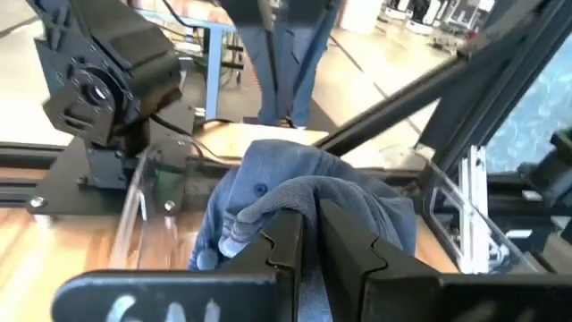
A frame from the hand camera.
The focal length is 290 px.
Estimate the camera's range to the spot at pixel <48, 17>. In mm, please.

188 millimetres

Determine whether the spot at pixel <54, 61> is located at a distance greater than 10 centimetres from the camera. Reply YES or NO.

YES

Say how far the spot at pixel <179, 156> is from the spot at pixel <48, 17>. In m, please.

0.159 metres

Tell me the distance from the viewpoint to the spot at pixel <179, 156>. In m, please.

0.314 metres

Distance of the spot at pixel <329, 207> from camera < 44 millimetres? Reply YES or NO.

NO

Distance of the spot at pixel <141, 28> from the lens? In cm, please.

22.0 centimetres

